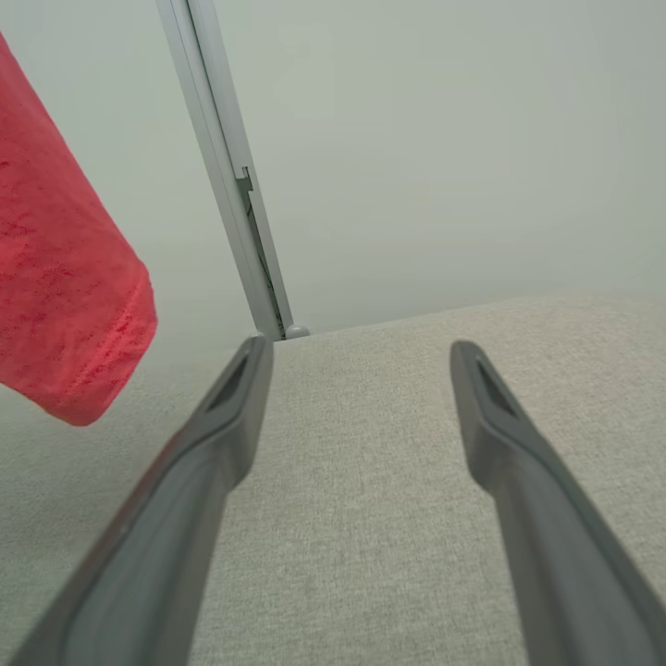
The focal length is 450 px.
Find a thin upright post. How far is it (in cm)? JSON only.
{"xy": [231, 176], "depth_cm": 64.1}
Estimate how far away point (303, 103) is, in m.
0.597
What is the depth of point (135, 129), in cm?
60.2
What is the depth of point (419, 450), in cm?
27.3
